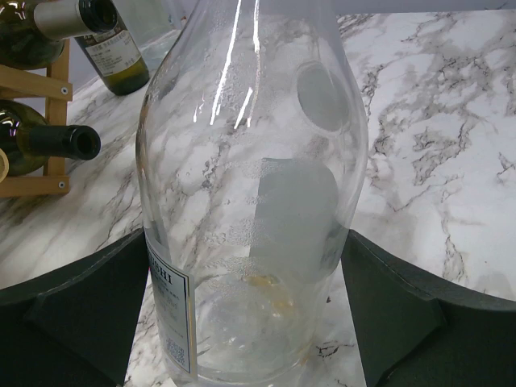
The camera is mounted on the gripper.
**Say the dark-necked bottle at pixel (29, 140) is blown rightward. Does it drift toward the middle or the edge of the image?
Options: the edge | the middle**
the middle

**If you faced the camera, which of your ears, right or left, would be farther from the wine rack at pixel (18, 84)?
Options: right | left**
left

**If the camera were level and pointing due north, would the dark-necked bottle at pixel (29, 140) be toward the east or west?
Options: west | east**
west

**Reading the photo left to right like a line of English text, do you come to the wine rack at pixel (18, 84) before or after the photo's centre?
Options: after | before**
before

